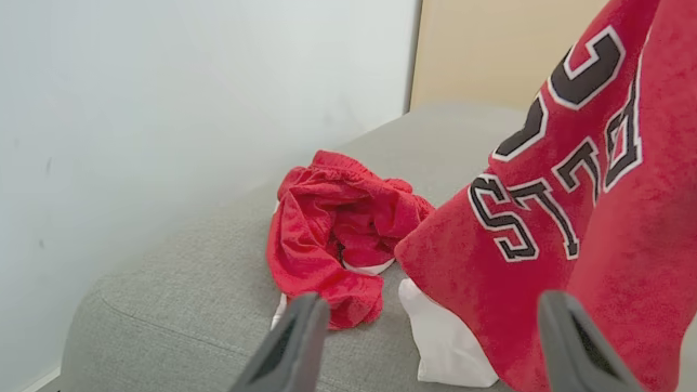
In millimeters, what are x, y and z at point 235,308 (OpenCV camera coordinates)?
(-97, 98, 462)

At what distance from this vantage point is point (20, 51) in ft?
2.090

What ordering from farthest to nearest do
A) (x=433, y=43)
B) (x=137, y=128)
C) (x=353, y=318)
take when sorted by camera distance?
1. (x=433, y=43)
2. (x=137, y=128)
3. (x=353, y=318)

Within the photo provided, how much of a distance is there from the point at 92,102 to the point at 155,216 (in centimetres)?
20.7

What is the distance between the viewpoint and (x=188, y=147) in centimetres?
90.7

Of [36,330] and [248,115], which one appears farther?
[248,115]

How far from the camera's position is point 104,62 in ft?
2.417

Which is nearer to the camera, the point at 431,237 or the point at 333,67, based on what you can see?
the point at 431,237

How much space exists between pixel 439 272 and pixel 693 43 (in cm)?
19.5

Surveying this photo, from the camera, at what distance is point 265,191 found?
66.7 centimetres

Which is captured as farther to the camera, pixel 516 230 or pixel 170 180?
pixel 170 180

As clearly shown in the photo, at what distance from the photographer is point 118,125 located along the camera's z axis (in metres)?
0.775

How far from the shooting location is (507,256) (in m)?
0.311

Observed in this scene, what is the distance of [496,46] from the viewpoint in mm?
1498

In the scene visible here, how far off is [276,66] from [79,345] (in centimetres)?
69.7

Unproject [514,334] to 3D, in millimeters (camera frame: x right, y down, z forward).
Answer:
(109, 90, 327)

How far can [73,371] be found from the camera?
0.500 meters

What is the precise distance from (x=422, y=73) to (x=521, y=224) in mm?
1386

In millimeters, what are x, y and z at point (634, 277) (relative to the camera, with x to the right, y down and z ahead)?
(124, 35, 212)

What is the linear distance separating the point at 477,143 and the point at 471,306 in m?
0.551

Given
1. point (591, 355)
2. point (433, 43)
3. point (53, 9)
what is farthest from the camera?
point (433, 43)

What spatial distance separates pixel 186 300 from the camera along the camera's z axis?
1.561ft

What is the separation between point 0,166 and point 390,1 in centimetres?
106.6
